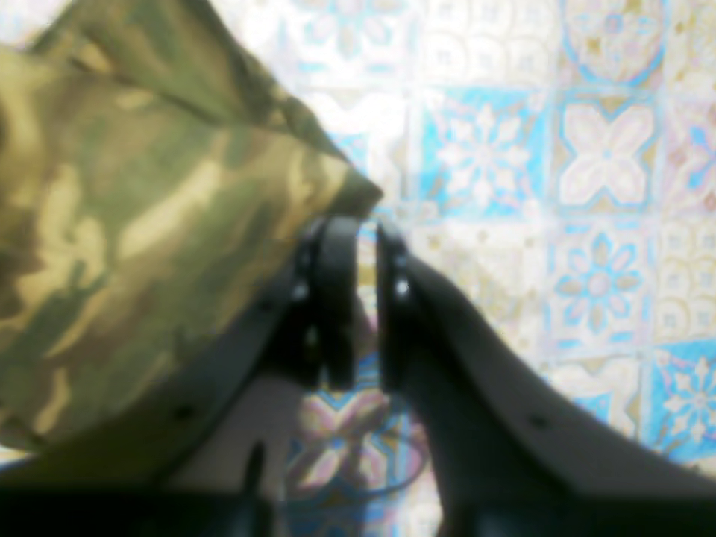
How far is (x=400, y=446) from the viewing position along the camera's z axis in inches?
10.14

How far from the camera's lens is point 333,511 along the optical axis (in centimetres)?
25.3

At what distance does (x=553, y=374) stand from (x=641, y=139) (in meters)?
0.168

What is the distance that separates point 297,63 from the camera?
0.227 m

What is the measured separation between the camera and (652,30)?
0.268m

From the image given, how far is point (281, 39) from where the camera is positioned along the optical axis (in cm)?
22.5

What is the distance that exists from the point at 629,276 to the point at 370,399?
0.196m

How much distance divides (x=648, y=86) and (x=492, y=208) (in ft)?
0.456

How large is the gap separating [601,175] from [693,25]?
0.124 meters

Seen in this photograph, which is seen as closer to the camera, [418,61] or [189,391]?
[189,391]

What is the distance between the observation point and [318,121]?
231 millimetres

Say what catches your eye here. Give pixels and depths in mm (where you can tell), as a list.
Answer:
- tablecloth [589, 222]: 270 mm
- shirt [107, 222]

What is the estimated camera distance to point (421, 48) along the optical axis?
239 mm

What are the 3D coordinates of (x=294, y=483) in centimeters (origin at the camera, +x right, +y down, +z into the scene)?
(-3.9, 13.0, 24.7)

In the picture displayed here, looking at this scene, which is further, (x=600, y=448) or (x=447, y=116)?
(x=447, y=116)

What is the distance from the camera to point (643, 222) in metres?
0.278

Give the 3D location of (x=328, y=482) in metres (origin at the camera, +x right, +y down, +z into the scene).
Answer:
(-0.018, 0.132, 0.251)

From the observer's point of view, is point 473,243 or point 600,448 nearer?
point 600,448
